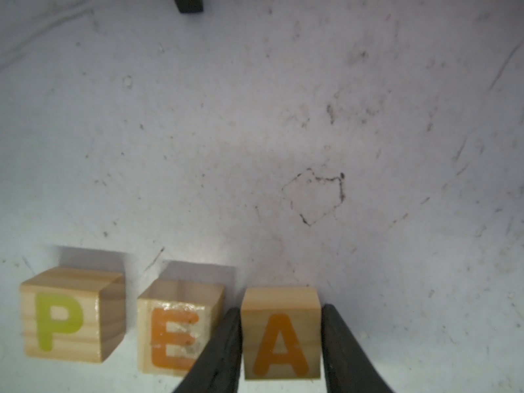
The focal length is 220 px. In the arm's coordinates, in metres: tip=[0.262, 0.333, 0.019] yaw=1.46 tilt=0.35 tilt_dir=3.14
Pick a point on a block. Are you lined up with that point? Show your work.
Block: at (280, 333)
Going straight down, the gripper lands at: (280, 318)
Offset right in the picture ≈ 0.000 m
Offset up in the picture ≈ 0.002 m
Picture right, in the arm's axes = (cos(yaw), sin(yaw)) = (cos(1.46), sin(1.46)) = (0.111, 0.994)
Picture up, in the arm's axes = (-sin(yaw), cos(yaw)) = (-0.994, 0.111)
Move = offset right × picture right + offset up × picture up = 0.000 × (0.111, 0.994) + 0.002 × (-0.994, 0.111) = (-0.002, 0.000) m
Goal = tip + move = (0.262, 0.333) + (-0.002, 0.000) = (0.260, 0.333) m
Distance to move = √((-0.002)² + 0.000²) = 0.002 m
Lined up (within 0.02 m)? 0.002 < 0.02, so yes
